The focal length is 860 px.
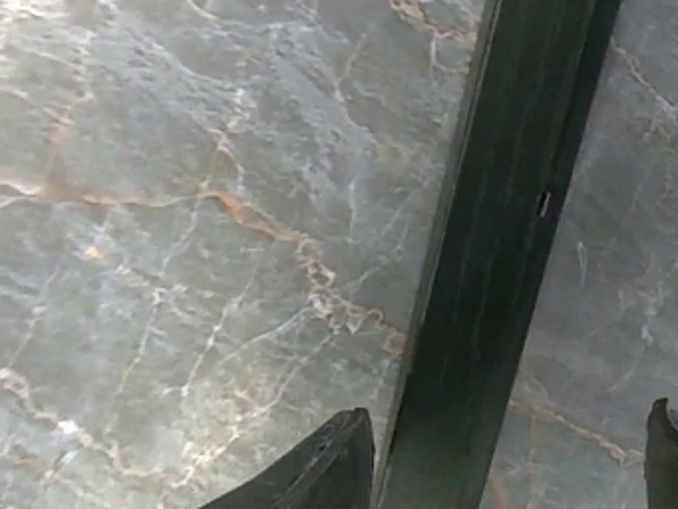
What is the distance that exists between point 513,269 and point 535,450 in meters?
0.040

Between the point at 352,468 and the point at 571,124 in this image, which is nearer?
the point at 352,468

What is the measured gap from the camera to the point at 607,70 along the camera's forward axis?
0.148 metres

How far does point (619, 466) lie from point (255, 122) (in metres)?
0.099

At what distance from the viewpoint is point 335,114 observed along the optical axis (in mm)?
153

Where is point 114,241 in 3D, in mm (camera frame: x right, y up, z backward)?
(-38, 2, -162)

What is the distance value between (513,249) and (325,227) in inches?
1.35

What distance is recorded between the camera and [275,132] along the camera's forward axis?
0.154m

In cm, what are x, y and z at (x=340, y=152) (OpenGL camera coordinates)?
(0.1, 1.8, -15.5)

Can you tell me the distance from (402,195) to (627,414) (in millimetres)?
64

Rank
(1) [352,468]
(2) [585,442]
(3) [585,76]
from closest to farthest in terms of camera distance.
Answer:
(1) [352,468], (3) [585,76], (2) [585,442]

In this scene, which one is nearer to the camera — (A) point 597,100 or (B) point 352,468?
(B) point 352,468

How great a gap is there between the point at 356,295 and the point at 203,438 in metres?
0.042

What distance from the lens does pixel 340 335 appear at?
0.540 ft

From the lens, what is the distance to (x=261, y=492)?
105 millimetres

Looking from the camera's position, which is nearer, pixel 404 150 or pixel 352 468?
pixel 352 468

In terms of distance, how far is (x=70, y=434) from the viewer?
173 millimetres

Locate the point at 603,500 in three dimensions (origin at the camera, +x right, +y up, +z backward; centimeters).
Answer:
(5.6, -5.2, -17.2)

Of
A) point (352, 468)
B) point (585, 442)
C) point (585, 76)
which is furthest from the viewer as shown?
point (585, 442)

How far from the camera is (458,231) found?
0.155 meters

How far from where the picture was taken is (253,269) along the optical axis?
0.162 meters

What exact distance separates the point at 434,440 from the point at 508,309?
0.030m

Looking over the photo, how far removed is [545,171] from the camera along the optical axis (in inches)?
5.95
